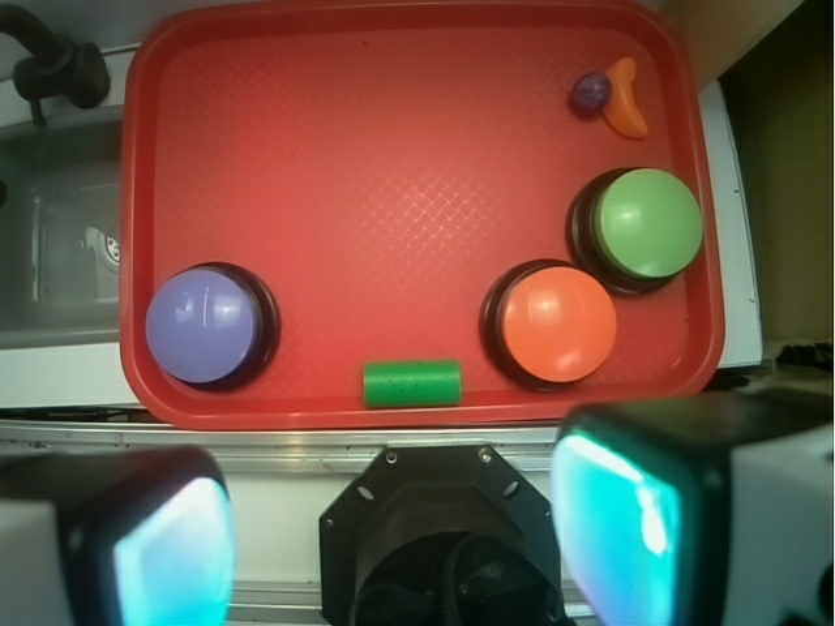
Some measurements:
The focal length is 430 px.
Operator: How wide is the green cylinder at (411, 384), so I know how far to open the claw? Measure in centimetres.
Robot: 3.0 cm
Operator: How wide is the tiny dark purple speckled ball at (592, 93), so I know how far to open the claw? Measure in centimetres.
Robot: 2.9 cm
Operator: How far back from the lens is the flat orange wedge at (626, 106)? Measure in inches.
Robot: 11.5 in
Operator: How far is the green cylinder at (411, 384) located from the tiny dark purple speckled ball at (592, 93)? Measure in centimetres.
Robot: 23.4 cm
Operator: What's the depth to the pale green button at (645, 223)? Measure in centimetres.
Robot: 26.6 cm
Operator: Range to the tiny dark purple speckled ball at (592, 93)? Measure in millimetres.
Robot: 286 mm
